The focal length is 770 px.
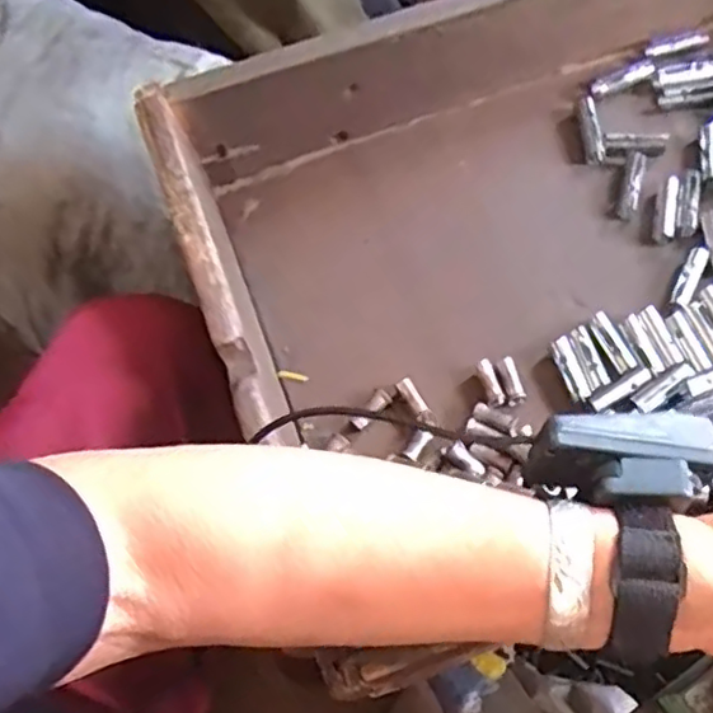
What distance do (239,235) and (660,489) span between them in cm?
31.1

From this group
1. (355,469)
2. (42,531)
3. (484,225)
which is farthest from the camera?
(484,225)

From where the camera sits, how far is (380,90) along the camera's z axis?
48.6 centimetres

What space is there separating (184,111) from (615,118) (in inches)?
9.79

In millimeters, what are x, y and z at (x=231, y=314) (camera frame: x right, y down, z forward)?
(-56, -16, 395)

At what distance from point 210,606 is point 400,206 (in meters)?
0.299

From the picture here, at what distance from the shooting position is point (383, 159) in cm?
50.6

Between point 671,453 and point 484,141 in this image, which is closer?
point 671,453

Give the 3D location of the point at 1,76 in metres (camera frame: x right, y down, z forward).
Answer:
(-0.203, -0.156, 0.544)

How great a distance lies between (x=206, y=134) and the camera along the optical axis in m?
0.477

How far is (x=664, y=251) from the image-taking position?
44.9cm

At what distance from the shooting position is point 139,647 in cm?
26.9

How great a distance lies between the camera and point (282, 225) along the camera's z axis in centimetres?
49.8

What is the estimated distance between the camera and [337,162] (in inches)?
20.27

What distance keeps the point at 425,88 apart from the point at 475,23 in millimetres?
45

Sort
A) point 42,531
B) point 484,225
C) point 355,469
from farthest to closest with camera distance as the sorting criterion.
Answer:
point 484,225 > point 355,469 > point 42,531

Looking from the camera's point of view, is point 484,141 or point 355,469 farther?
point 484,141

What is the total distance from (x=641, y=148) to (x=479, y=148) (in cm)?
9.8

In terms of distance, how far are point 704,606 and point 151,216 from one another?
41.7 centimetres

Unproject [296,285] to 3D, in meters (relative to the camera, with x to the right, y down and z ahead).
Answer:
(-0.031, -0.036, 0.478)

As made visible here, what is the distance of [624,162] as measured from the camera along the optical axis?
0.478 metres

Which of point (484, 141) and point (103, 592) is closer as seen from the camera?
point (103, 592)

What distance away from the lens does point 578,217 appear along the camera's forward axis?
0.469 metres
